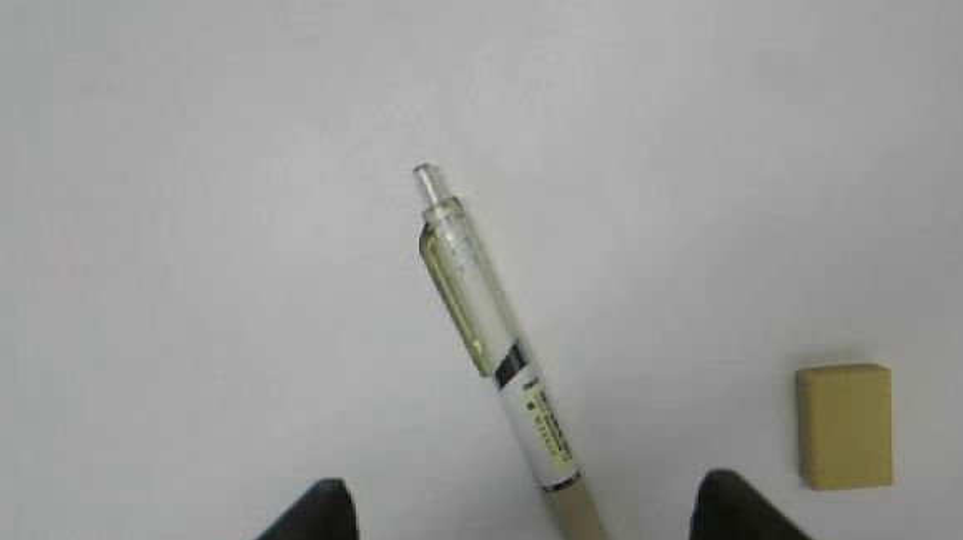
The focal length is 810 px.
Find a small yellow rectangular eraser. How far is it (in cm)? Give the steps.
Pixel: (844, 401)
Edges: (843, 367), (849, 488)
Span in pixels = √((849 − 843)² + (488 − 367)²) = 121 px
Physical span ≈ 3.2 cm
Distance from the camera = focal length × physical span ÷ span in pixels = 810 × 3.2 ÷ 121 = 21.4 cm
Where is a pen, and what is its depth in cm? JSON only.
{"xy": [453, 251], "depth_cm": 21.5}
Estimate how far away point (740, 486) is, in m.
0.114
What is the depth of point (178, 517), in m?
0.234
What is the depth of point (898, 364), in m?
0.217
